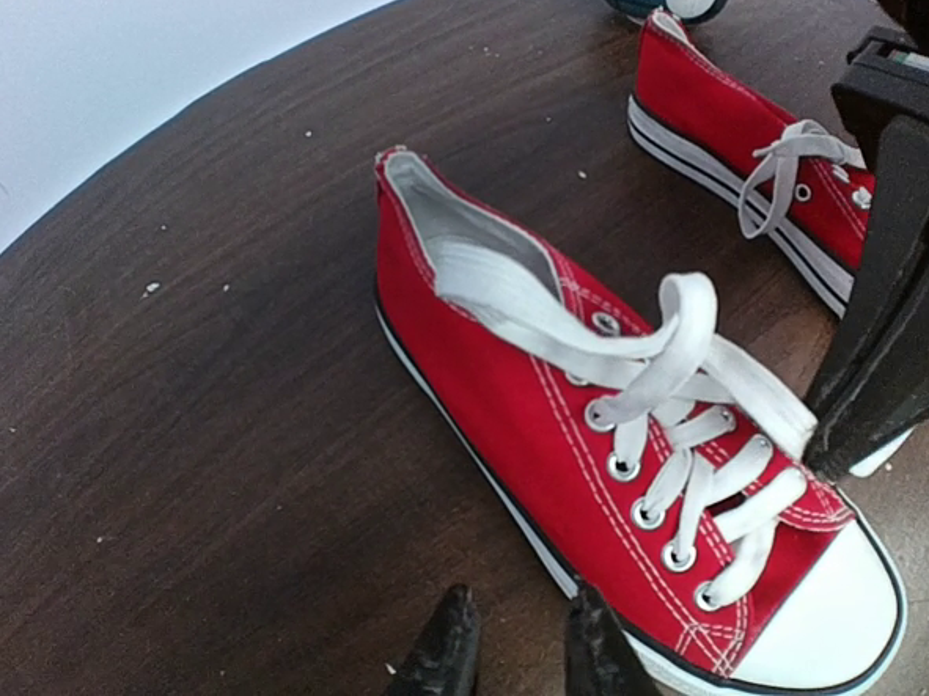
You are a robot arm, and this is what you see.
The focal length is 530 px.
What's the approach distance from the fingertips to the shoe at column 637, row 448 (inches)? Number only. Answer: 2.2
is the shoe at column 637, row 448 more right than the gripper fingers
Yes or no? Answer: Yes.
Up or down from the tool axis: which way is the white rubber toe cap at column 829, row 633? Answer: down
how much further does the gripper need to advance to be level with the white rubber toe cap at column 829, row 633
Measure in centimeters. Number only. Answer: 1.2
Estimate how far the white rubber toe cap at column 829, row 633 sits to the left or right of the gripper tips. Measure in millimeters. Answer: 92 right
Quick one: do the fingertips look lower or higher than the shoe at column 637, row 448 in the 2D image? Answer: Lower.
